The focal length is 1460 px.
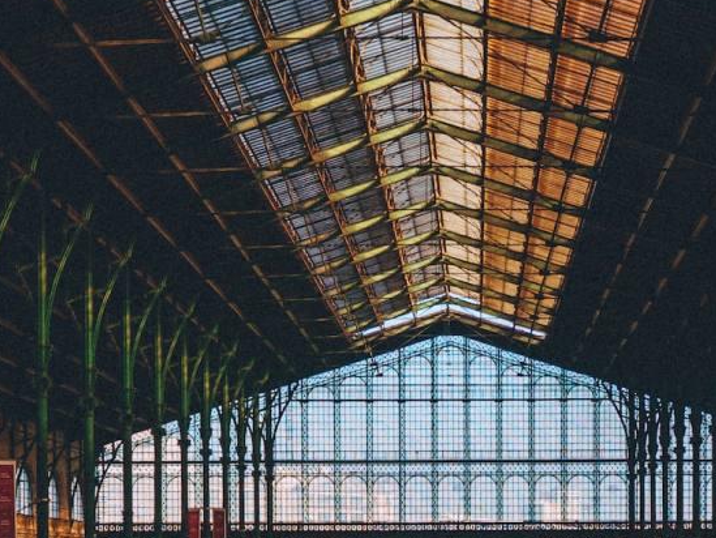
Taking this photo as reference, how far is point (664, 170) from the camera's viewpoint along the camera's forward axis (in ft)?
133

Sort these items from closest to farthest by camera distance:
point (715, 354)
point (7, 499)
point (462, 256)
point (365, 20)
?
point (7, 499), point (365, 20), point (715, 354), point (462, 256)

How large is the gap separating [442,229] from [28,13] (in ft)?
109

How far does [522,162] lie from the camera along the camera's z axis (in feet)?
156

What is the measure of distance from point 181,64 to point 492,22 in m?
7.27

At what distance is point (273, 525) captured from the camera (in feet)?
251

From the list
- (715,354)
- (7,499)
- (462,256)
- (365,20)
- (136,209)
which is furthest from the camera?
(462,256)

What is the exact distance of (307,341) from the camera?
75320 mm

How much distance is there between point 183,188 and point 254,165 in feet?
7.59

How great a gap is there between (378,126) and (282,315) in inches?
900

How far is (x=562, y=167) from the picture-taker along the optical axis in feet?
139

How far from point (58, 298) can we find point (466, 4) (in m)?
25.4

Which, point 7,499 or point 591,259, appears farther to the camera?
point 591,259

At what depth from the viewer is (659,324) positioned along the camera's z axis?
60.0 meters

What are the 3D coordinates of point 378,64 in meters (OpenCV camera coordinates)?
(0.58, -5.55, 39.98)

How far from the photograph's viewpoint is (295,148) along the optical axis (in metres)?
44.6

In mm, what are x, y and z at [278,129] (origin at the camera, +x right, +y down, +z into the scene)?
(-2286, -3993, 42336)

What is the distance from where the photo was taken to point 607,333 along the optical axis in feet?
225

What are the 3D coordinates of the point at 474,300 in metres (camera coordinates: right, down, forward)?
(6.03, 1.66, 75.62)

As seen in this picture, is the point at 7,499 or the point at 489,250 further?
the point at 489,250

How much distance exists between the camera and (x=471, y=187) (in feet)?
176

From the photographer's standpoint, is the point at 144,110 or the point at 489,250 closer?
the point at 144,110

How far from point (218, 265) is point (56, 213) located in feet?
34.4
